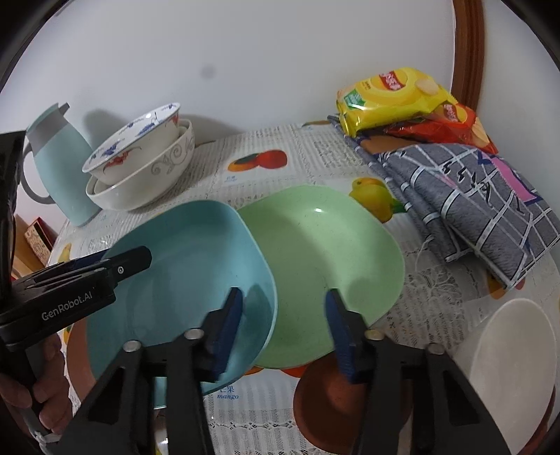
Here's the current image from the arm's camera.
> Is the green plate at [325, 252] located more distant from the camera compared to the point at [387, 257]? Answer yes or no.
Yes
> Estimate depth: the point at [453, 130]. Give it in centimeters. Round it.
22 centimeters
> Estimate how far the green plate at [325, 252] lies from the point at [387, 257] in the physical scene. Give it in centimeters. Round it.
5 centimeters
> What depth does the camera see the point at [214, 324] at in centimeters? Round it.
8 centimeters
> Please report the distance between the lens and the point at [367, 134]. Give it in centimeters. Round it.
28 centimeters
> How far away does the point at [285, 408] sit from the point where this was shot in centimeters? Round it.
11 centimeters
